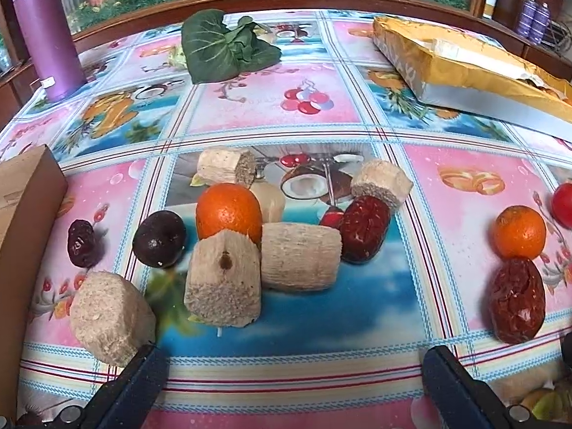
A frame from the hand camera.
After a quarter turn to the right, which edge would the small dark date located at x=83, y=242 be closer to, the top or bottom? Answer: top
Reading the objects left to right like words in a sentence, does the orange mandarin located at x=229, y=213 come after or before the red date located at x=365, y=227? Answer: before
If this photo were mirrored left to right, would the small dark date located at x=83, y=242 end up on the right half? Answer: yes
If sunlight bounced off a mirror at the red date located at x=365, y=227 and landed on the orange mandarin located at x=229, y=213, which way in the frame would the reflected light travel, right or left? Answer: left
